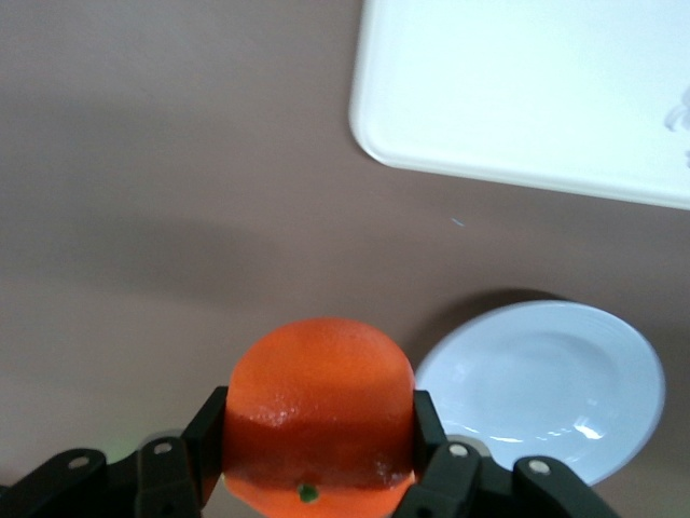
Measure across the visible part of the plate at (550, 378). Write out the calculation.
Real size ≈ 22.1 cm
Edge pixels: (422, 364), (662, 408)
Apparent size = √((662 - 422)² + (408 - 364)²) = 244 px
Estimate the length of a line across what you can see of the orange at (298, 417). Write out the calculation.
Real size ≈ 6.0 cm
Edge pixels: (225, 417), (412, 417)
Apparent size = 412 - 225 = 187 px
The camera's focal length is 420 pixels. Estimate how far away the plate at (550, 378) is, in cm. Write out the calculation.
Distance from the camera = focal length · real size / apparent size = 420 · 22.1 / 244 = 38.0 cm
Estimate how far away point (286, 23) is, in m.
0.294
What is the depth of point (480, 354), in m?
0.368
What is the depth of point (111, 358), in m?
0.400
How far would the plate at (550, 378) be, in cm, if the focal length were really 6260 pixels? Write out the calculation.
Distance from the camera = focal length · real size / apparent size = 6260 · 22.1 / 244 = 567.0 cm
